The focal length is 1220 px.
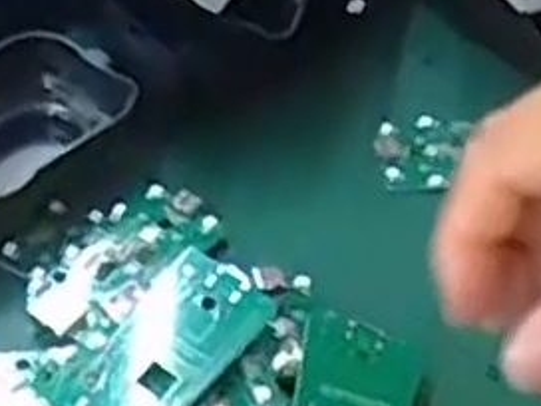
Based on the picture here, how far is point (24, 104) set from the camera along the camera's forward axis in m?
0.40

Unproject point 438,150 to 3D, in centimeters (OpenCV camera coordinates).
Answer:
(5.5, -1.7, 39.9)

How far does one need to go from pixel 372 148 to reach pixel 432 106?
3.0 cm

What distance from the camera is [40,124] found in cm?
39.7

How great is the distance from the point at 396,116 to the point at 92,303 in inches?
5.06

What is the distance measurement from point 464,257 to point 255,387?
78 mm

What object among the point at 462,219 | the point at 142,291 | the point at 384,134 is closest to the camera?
the point at 462,219

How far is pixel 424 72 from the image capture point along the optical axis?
1.396ft

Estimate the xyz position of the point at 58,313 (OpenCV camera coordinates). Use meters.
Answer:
(-0.060, 0.031, 0.343)

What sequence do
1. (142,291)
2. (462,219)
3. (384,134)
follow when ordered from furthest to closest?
(384,134)
(142,291)
(462,219)

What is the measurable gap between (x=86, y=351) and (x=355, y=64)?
0.14 meters

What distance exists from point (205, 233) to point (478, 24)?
0.440 ft

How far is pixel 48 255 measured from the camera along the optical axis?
36.1cm

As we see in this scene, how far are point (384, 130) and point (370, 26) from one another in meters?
0.04

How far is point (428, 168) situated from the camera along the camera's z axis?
39.7 centimetres

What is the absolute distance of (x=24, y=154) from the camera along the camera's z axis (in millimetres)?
396

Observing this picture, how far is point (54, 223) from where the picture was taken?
37.4cm

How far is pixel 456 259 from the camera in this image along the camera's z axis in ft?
0.87

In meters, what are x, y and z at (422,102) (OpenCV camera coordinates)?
(0.052, -0.034, 0.416)

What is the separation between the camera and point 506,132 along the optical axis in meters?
0.26

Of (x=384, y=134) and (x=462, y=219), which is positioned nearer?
(x=462, y=219)

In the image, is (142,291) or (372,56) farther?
(372,56)
